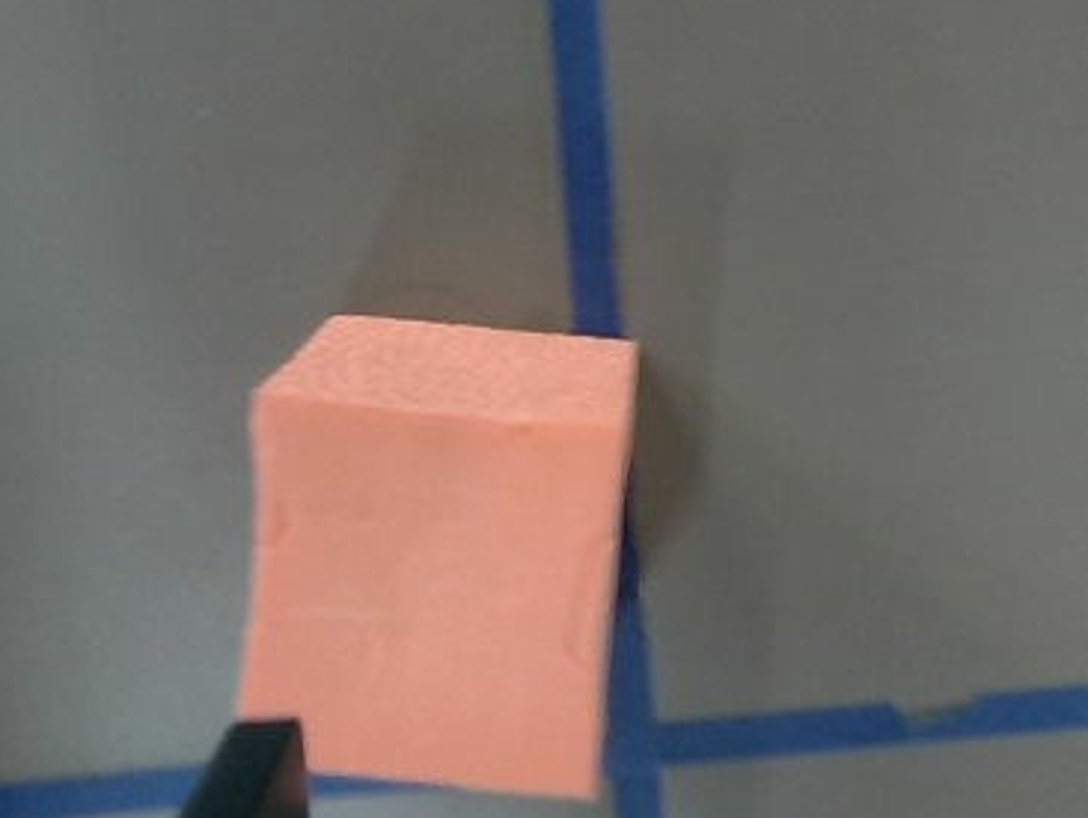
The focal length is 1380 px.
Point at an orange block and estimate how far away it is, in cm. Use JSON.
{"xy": [441, 465], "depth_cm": 21.3}
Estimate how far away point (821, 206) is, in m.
0.264
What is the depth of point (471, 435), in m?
0.213
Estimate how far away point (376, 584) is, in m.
0.217
